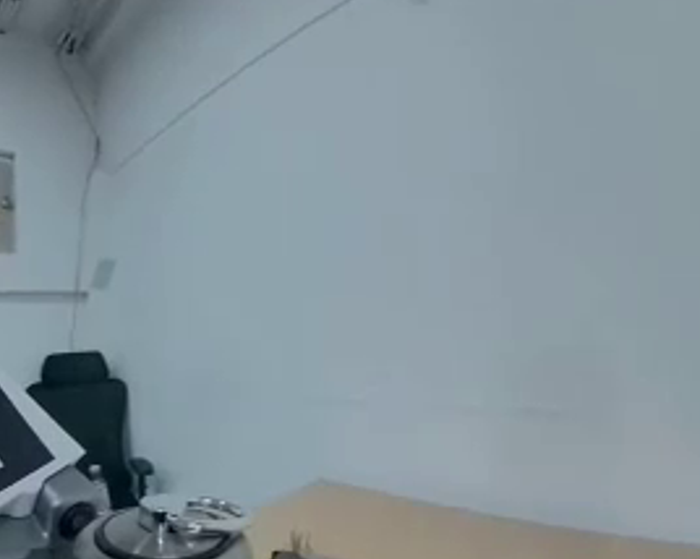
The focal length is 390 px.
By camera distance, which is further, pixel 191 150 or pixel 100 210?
pixel 100 210

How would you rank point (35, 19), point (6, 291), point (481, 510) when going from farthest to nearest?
point (35, 19) → point (6, 291) → point (481, 510)

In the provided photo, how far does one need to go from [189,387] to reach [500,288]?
1.201 metres

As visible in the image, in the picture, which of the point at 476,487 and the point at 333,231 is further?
the point at 333,231

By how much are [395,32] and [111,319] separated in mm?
1838

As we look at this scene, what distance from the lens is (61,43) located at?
1.957 metres

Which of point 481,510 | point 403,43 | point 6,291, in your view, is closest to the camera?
point 481,510

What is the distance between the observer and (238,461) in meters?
1.341

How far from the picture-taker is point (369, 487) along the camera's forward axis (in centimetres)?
107.7

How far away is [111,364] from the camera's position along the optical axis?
1.852 meters

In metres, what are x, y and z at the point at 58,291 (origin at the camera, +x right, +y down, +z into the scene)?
(-1.525, -0.002, 1.742)

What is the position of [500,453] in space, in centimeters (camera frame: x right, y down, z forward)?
(38.2, 38.6, 95.2)

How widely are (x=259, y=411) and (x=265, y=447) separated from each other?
13.3 cm

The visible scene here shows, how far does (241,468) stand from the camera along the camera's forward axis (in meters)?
1.329

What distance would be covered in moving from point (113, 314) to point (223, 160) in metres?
1.065

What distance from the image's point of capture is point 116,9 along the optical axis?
1913mm

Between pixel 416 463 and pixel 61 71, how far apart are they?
9.085ft

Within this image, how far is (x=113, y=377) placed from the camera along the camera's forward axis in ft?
5.987

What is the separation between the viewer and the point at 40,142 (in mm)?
1780

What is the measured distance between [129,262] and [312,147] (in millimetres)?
1143

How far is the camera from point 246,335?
1.386m

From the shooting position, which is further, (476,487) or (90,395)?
(90,395)

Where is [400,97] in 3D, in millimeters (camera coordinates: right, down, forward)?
(164, -502, 1178)
